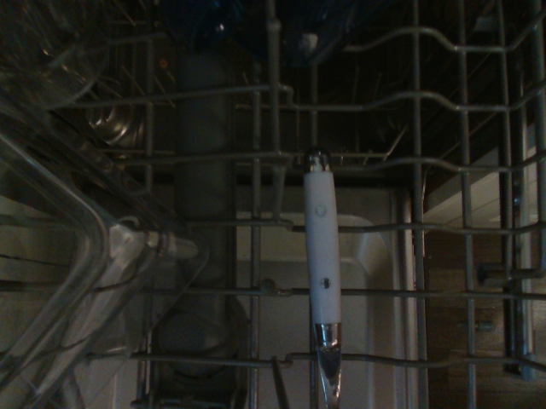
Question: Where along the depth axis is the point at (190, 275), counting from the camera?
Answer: Roughly 241 mm.

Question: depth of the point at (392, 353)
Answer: Roughly 592 mm.

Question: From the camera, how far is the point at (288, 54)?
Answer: Roughly 219 mm.

